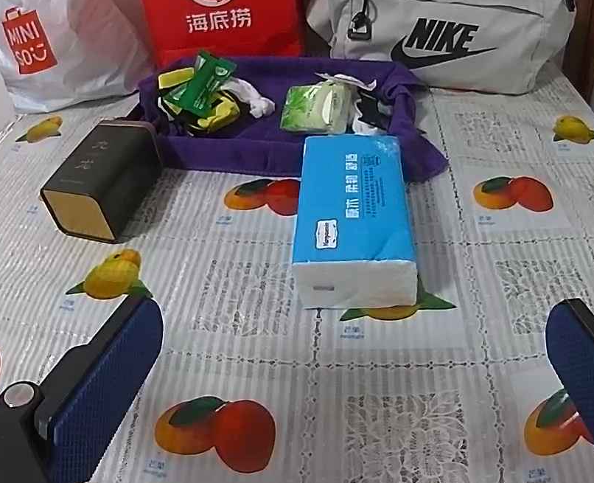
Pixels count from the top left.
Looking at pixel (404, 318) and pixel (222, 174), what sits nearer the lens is pixel (404, 318).
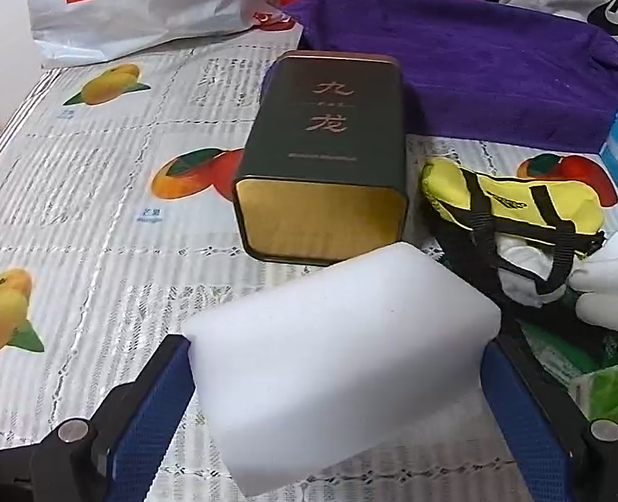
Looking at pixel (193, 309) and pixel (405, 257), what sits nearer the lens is pixel (405, 257).
